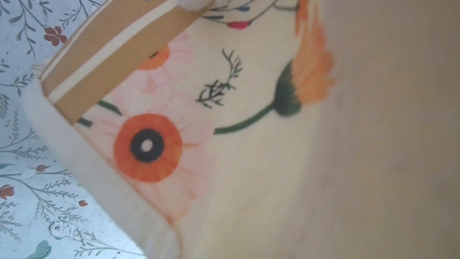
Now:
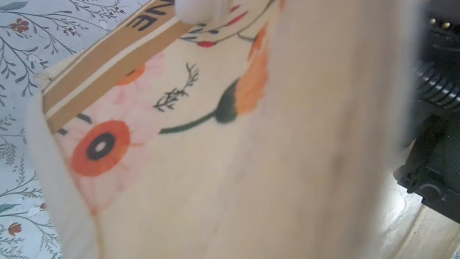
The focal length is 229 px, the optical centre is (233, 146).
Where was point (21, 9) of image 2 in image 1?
out of view
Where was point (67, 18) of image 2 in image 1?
out of view
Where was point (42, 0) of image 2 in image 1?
out of view
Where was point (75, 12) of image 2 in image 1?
out of view
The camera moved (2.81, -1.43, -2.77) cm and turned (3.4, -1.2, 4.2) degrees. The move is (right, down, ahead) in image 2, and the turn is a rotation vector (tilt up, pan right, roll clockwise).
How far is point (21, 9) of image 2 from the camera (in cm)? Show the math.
Same point in image 1: out of view, so can't triangulate
Depth ≈ 26.0 cm
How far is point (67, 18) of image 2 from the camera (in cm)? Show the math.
Same point in image 1: out of view, so can't triangulate
Depth ≈ 27.2 cm
